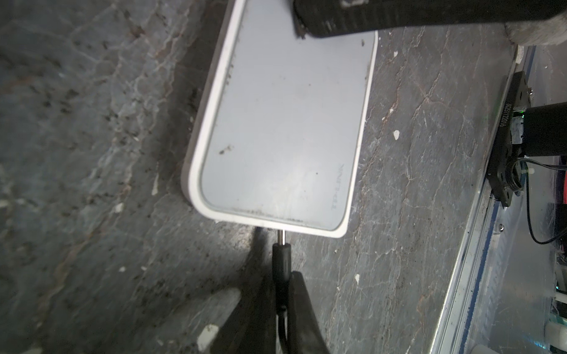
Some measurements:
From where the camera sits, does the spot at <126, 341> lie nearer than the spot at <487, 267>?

yes

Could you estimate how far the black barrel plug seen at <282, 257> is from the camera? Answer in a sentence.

Relative to the camera, the black barrel plug seen at <282, 257> sits at a depth of 86 mm.

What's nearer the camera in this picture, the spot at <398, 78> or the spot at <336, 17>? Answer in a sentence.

In this photo, of the spot at <398, 78> and the spot at <336, 17>, the one closer to the camera is the spot at <336, 17>.

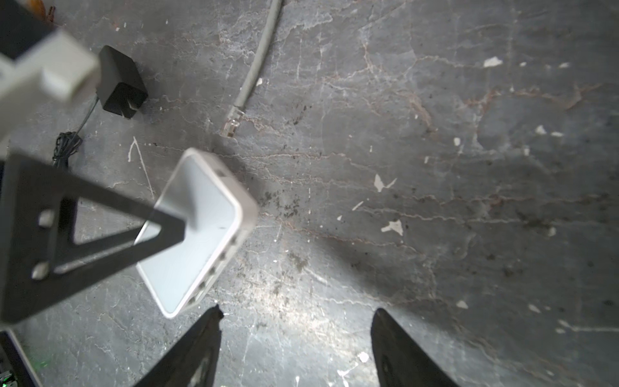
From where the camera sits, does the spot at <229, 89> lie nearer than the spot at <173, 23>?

yes

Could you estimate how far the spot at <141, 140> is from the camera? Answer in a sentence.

Relative to the camera, the spot at <141, 140> sits at a depth of 219 mm.

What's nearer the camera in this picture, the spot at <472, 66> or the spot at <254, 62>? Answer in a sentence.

In this photo, of the spot at <472, 66> and the spot at <254, 62>, the one closer to the camera is the spot at <472, 66>.

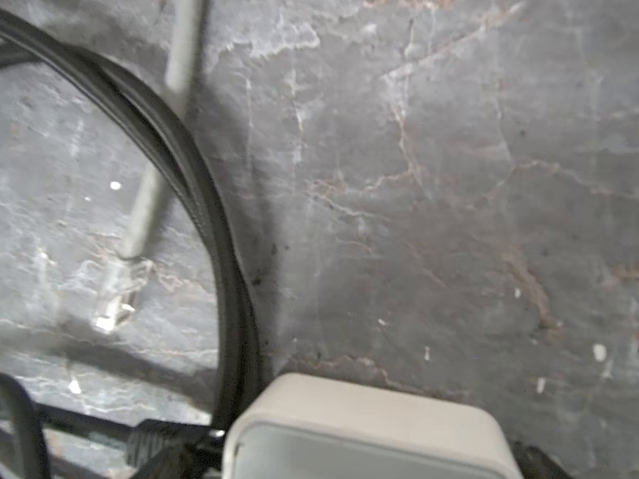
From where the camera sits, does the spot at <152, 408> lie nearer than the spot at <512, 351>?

no

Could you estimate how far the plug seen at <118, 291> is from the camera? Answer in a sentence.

Relative to the camera, the plug seen at <118, 291> sits at a depth of 127 mm.

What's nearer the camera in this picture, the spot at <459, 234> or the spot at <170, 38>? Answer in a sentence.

In this photo, of the spot at <459, 234> and the spot at <170, 38>, the one closer to the camera is the spot at <459, 234>.

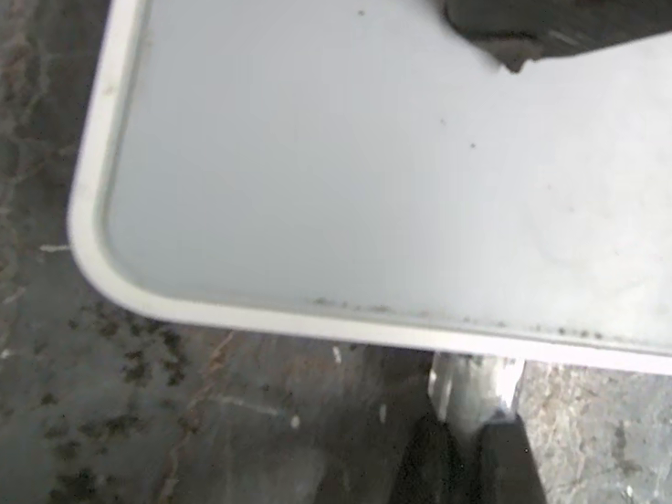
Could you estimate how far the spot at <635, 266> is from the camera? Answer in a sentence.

Relative to the camera, the spot at <635, 266> sits at a depth of 85 mm.

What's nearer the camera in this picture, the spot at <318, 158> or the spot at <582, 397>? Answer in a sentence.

In this photo, of the spot at <318, 158> and the spot at <582, 397>, the one closer to the camera is the spot at <318, 158>.

